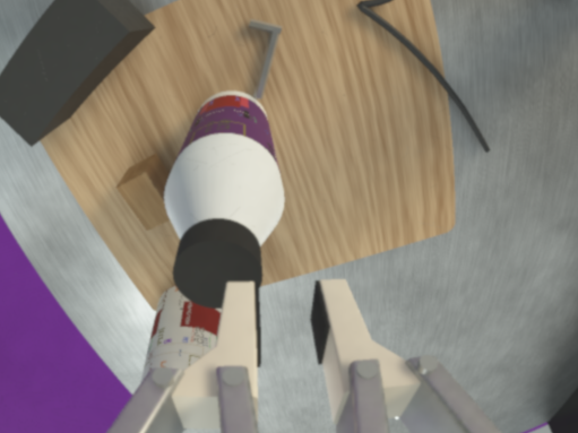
teleop check: sideways distance from claw to the bottle at (224, 197)?
Left: 1.9 centimeters
Measure the sideways offset of the block at (66, 59) from the jaws.
a. right: 11.1 centimeters
b. left: 11.1 centimeters
b. left: 11.1 centimeters
If we only count the gripper's forward direction, how far is the block at (146, 191) from the fingertips?
a. 7.1 centimeters
b. 1.7 centimeters
c. 3.5 centimeters
d. 14.6 centimeters
d. 14.6 centimeters
how far do I still have to push forward to be even with the hex key at (268, 53)
a. 33.4 centimeters
b. 63.6 centimeters
c. 17.6 centimeters
d. 121.1 centimeters
c. 17.6 centimeters
Which one is less far from the gripper tips: pixel (337, 144) or pixel (405, 336)?
a. pixel (337, 144)
b. pixel (405, 336)
a. pixel (337, 144)
In this wrist-cam shot, is the block at (146, 191) on the left or the right side of the fingers?
a. right
b. left
b. left
How far do I need to slide sideways to line up with pixel (324, 197)?
a. left: 5.2 centimeters
b. right: 5.2 centimeters
b. right: 5.2 centimeters
Is the gripper's aim off the hex key at (268, 53) by no more than 2 centimeters?
a. Yes
b. No
b. No
